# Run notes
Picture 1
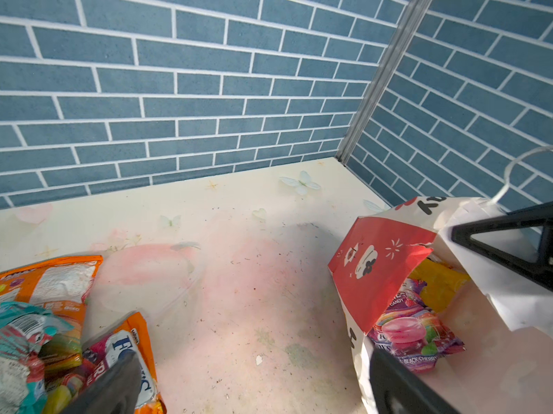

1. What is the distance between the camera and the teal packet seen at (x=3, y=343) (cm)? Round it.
18
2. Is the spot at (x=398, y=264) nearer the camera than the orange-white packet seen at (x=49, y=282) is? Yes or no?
Yes.
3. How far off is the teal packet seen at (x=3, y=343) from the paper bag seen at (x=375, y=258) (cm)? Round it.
38
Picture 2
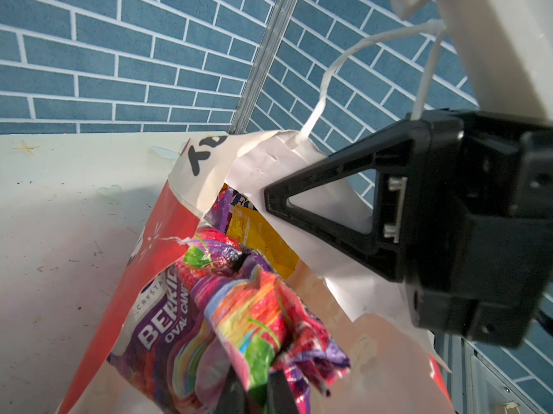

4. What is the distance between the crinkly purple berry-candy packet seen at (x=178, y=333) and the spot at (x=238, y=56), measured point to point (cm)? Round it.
65
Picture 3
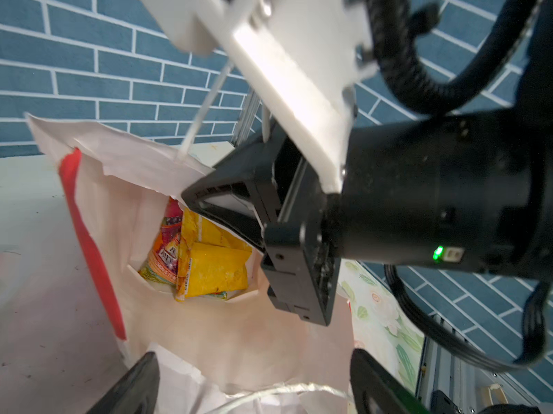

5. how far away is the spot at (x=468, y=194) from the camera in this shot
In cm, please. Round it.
8
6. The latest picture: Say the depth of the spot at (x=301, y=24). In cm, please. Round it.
7
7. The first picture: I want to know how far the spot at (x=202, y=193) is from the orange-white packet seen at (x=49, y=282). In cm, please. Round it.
31
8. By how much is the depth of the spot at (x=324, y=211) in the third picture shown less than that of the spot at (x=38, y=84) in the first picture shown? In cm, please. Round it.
23
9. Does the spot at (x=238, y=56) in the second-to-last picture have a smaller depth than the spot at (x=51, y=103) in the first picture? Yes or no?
No.
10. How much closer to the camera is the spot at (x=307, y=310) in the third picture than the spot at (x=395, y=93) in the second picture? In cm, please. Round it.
42
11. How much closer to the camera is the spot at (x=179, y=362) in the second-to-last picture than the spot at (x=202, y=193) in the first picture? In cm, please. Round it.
43
